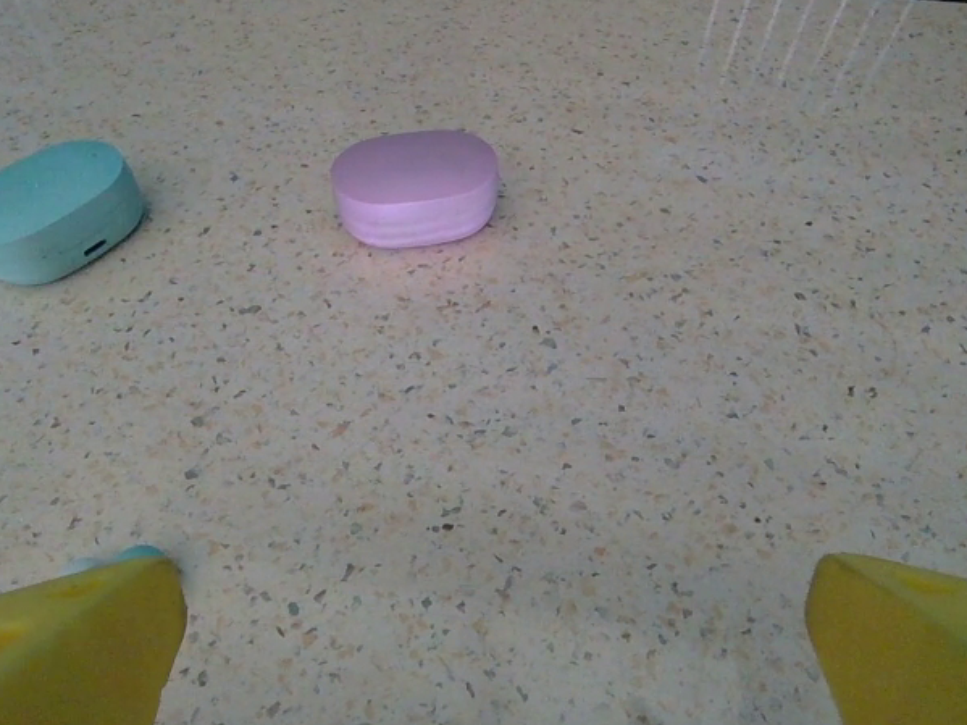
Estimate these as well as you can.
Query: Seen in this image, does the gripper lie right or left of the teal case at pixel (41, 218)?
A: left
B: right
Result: B
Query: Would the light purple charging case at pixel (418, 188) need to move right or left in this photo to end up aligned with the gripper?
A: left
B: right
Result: B
